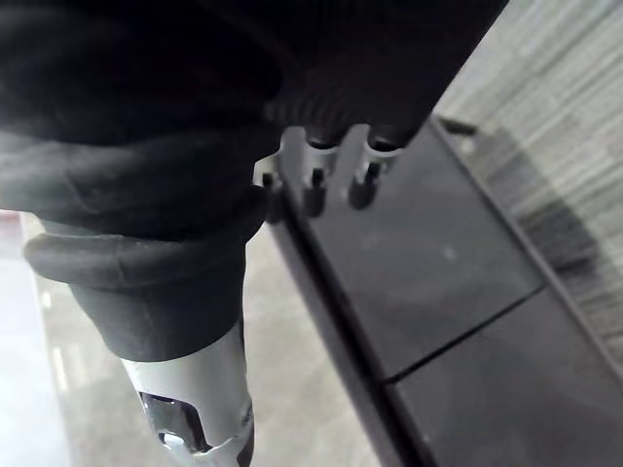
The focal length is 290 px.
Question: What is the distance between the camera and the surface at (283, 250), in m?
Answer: 0.252 metres

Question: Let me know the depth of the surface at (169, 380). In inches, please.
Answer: 2.6 inches

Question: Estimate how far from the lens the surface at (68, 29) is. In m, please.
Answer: 0.029 metres

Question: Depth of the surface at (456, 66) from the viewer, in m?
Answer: 0.071 metres

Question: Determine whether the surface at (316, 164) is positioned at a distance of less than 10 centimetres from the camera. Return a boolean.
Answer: false

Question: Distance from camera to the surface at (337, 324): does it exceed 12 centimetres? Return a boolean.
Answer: true

